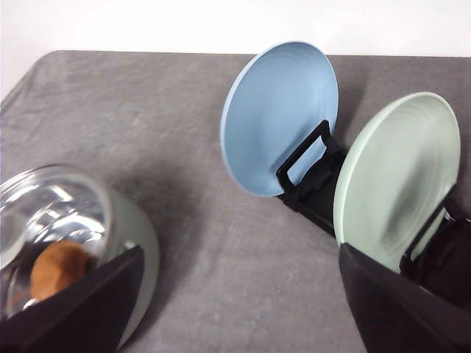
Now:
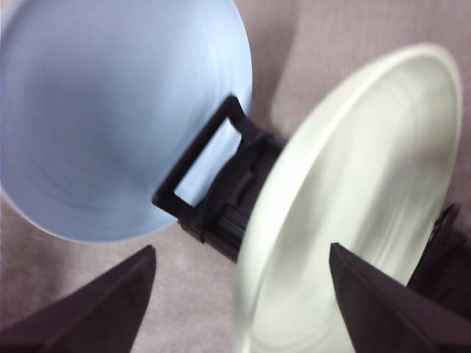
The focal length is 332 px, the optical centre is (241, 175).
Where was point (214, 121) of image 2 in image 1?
[314, 134]
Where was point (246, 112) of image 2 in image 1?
[331, 133]
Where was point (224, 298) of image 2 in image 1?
[308, 244]
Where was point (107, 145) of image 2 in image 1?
[256, 140]
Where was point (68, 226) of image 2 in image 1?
[235, 177]
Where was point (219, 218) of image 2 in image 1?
[308, 196]
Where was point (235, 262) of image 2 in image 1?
[317, 222]
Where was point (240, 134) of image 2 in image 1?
[325, 147]
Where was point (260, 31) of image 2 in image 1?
[341, 89]
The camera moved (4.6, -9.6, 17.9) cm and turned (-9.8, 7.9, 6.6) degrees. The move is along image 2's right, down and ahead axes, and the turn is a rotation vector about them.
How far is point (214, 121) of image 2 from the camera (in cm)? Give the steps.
Match in image 1: (314, 134)
Lens distortion: small
Corrected for the turn = (314, 134) rotated by (9.8, -7.9, -6.6) degrees = (260, 70)
Shift in y = 70 - 121 = -51 px
Pixels from centre = 70 - 175 = -105 px
Depth = (focal length × move down - pixels from centre × move ahead) / shift = (332 × (-9.6) - (-105) × 17.9) / (-51) = (-3187.2 - (-1879.5)) / (-51) = -1307.7 / (-51) = 25.6 cm
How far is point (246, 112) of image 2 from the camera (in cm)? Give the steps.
Match in image 1: (331, 133)
Lens distortion: small
Corrected for the turn = (331, 133) rotated by (9.8, -7.9, -6.6) degrees = (277, 68)
Shift in y = 68 - 112 = -44 px
Pixels from centre = 68 - 175 = -107 px
Depth = (focal length × move down - pixels from centre × move ahead) / shift = (332 × (-9.6) - (-107) × 17.9) / (-44) = (-3187.2 - (-1915.3)) / (-44) = -1271.9 / (-44) = 28.9 cm
